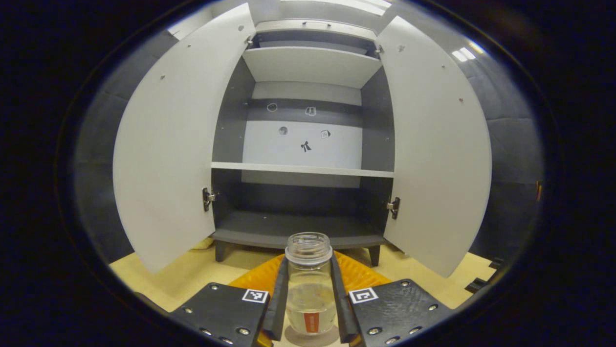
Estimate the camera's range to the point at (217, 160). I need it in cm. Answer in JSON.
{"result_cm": 38.5}
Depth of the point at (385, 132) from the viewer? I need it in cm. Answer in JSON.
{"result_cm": 44.1}
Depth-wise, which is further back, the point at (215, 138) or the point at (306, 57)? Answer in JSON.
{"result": "point at (306, 57)"}
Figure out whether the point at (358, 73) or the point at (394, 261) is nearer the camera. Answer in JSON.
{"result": "point at (394, 261)"}
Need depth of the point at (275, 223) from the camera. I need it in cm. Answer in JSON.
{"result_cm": 46.6}
